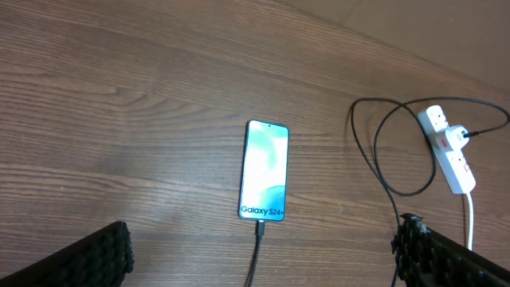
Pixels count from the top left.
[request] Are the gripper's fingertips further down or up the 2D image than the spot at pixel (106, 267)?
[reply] Up.
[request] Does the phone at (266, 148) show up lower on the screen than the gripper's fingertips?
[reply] No.
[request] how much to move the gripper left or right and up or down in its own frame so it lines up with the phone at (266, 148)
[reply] Right by 1.8 cm; down by 12.3 cm.
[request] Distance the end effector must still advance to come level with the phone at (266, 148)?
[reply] Roughly 31.0 cm.
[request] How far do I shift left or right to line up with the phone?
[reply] Right by 1.8 cm.
